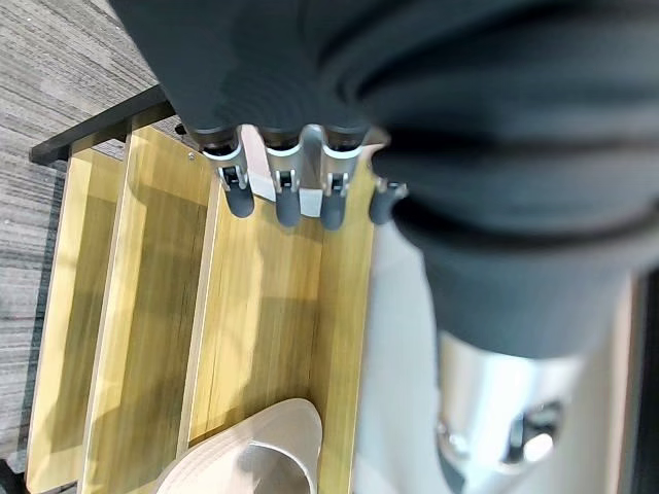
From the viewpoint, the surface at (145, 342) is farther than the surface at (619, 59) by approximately 0.40m.
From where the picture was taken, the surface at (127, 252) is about 0.41m away.
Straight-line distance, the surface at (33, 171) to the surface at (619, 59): 0.75m.
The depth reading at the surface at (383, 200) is 0.14m.
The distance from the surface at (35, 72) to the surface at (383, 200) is 0.72m.
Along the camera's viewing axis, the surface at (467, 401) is 0.08m out.
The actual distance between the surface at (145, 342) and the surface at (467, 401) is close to 0.47m.
